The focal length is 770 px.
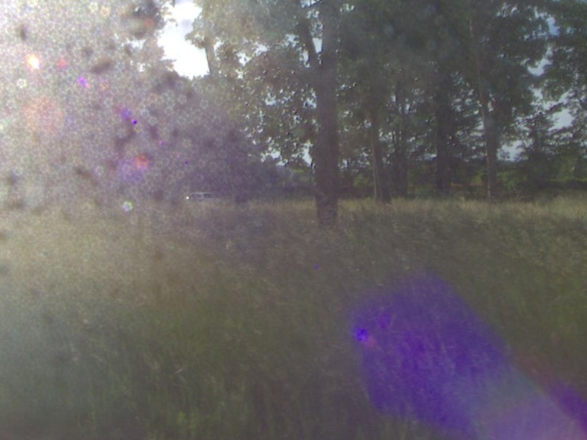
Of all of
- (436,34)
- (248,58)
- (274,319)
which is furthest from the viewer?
(248,58)

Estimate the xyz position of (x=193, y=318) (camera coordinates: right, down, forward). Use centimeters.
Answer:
(-63, 59, 482)

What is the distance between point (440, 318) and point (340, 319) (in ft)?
2.46

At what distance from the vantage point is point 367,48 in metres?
19.8

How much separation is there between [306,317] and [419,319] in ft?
2.19

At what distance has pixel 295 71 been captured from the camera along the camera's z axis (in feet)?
63.0

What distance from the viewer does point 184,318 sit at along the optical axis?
484cm

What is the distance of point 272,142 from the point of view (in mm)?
22299

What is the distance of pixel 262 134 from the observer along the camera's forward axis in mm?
20666

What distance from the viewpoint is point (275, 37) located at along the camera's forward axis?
62.3 ft

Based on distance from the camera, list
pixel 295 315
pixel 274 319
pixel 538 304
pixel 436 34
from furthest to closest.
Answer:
pixel 436 34
pixel 274 319
pixel 295 315
pixel 538 304

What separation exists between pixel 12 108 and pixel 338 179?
39.6 ft

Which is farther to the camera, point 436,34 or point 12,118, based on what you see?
point 12,118

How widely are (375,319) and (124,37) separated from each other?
1595cm

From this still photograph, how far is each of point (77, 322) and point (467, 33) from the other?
16.1 meters

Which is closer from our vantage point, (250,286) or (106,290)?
(250,286)

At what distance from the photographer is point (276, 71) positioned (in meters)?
19.4

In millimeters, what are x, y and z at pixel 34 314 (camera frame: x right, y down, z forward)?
(-1832, 639, 5327)

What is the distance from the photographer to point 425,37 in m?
18.3

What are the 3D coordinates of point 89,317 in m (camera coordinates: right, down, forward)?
(-1.31, 0.60, 4.84)

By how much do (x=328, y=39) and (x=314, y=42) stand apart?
518 millimetres

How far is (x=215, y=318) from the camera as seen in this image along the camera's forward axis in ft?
17.1
